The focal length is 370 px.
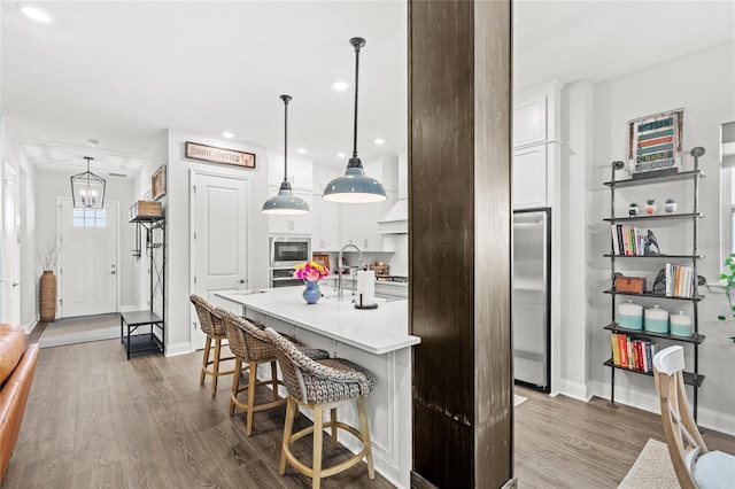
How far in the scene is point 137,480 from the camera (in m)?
2.11

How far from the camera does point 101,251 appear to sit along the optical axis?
7.33m

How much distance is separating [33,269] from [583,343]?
26.5ft

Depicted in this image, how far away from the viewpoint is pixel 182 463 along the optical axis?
89.3 inches

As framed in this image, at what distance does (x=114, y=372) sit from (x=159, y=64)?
315 centimetres

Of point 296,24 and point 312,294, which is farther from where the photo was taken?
point 312,294

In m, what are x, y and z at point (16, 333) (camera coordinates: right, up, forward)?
(-2.08, -0.53, 2.19)

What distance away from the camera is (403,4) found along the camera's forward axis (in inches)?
89.1

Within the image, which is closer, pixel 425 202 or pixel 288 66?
pixel 425 202

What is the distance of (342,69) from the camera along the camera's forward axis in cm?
308

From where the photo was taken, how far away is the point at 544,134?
3301 millimetres

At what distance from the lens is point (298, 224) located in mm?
5750

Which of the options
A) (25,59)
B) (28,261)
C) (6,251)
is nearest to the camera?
(25,59)

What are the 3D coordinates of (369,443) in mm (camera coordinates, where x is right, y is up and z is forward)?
(10, -1100, 2033)

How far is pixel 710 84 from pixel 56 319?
31.1 ft

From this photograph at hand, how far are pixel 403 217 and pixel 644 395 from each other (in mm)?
3181

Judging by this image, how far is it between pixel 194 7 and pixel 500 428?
2981 millimetres

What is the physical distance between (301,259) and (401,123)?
260 cm

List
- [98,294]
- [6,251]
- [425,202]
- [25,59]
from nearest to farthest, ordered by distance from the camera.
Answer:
[425,202], [25,59], [6,251], [98,294]

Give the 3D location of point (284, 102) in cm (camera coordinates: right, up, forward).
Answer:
(-85, 144, 375)

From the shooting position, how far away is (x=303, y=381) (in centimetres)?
186

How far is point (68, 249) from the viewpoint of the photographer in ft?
23.0

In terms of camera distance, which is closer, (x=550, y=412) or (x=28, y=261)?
(x=550, y=412)
